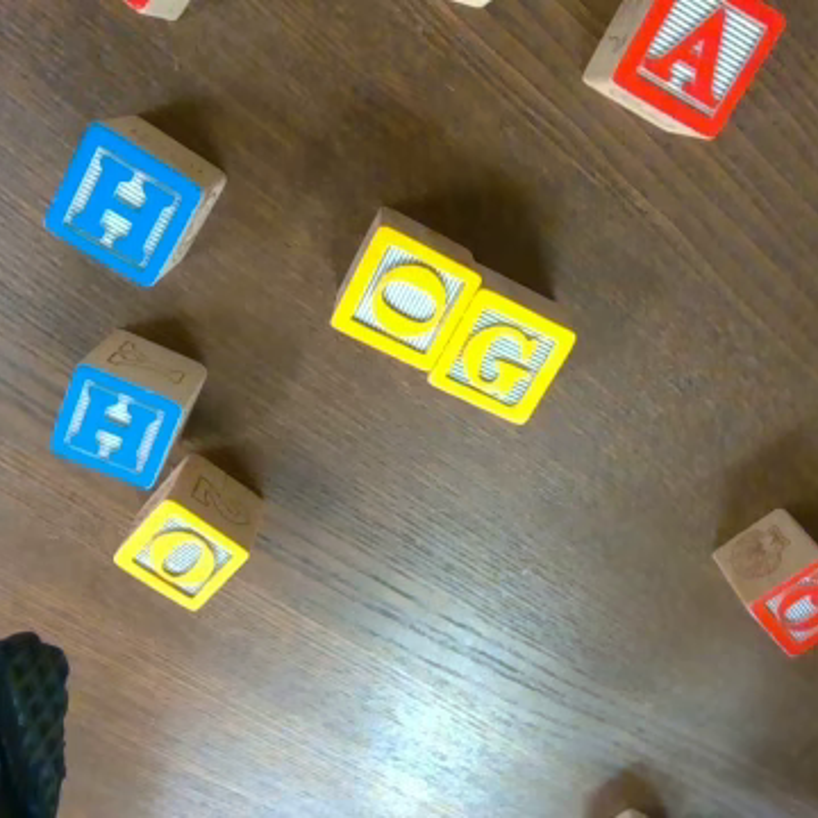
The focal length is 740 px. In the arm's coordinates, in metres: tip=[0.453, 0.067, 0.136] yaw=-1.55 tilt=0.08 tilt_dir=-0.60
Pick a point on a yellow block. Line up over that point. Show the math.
Yellow block: at (505, 353)
Where the gripper would land: (406, 371)
Offset right in the image ≈ 0.027 m
Offset up in the image ≈ 0.005 m
Image right, in the arm's axes = (cos(yaw), sin(yaw)) = (cos(-1.55), sin(-1.55)) = (0.021, -1.000)
Image up, in the arm's axes = (-sin(yaw), cos(yaw)) = (1.000, 0.021)
Move = offset right × image right + offset up × image up = 0.027 × (0.021, -1.000) + 0.005 × (1.000, 0.021) = (0.006, -0.027) m
Target = tip + move = (0.453, 0.067) + (0.006, -0.027) = (0.459, 0.040) m
Length of the move = √(0.006² + (-0.027)²) = 0.028 m
Lined up before the move (within 0.02 m)? 0.028 ≥ 0.02, so no
